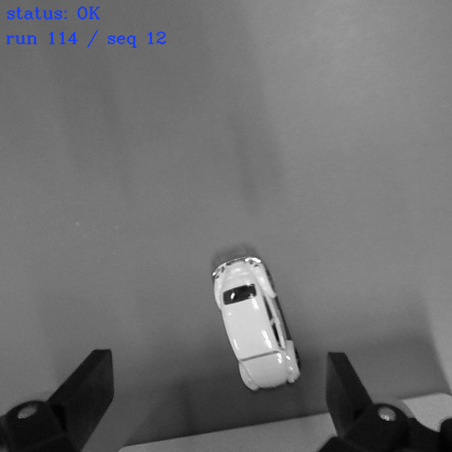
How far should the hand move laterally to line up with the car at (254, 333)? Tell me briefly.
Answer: Looks like 1.7 cm to the right.
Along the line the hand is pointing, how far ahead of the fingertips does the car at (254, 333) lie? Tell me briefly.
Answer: Something like 10.7 cm.
